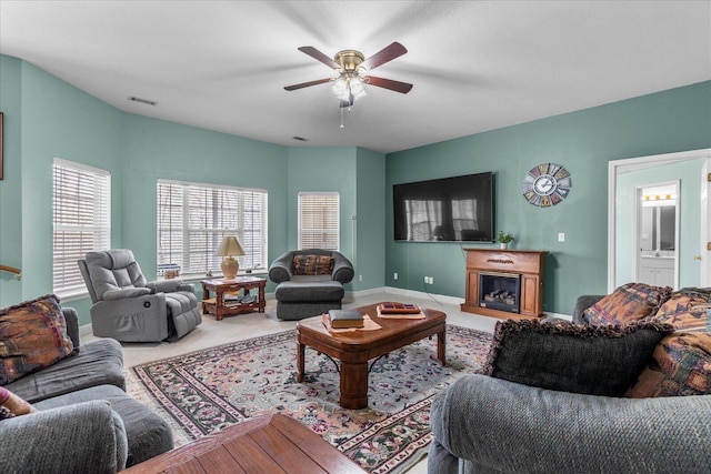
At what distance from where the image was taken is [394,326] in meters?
2.52

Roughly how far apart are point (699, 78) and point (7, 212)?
6593 millimetres

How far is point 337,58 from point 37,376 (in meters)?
2.83

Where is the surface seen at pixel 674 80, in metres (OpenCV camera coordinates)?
(3.20, -1.57, 3.36)

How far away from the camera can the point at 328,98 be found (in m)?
3.82

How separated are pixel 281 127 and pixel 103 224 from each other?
2595mm

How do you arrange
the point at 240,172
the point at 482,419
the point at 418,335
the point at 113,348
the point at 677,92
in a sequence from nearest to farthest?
the point at 482,419 → the point at 113,348 → the point at 418,335 → the point at 677,92 → the point at 240,172

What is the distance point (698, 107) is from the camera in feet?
11.2

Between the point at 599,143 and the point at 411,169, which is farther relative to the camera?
the point at 411,169

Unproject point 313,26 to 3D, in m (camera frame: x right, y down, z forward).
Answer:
(-0.31, -1.56, 2.47)

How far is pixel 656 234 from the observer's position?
5293 mm

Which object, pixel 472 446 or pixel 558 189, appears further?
pixel 558 189

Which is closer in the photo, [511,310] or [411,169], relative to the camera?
[511,310]

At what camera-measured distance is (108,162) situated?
13.5 ft

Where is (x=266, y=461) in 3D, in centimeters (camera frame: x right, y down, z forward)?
(-25, 63, 95)

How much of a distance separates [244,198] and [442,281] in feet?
11.7

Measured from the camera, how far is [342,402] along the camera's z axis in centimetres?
219

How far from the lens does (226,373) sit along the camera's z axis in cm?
270

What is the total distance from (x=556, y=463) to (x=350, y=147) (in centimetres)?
557

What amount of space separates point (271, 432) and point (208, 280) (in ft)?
13.6

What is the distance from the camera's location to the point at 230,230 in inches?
214

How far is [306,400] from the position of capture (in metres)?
2.29

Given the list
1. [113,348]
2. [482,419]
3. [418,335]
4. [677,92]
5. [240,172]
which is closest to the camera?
[482,419]
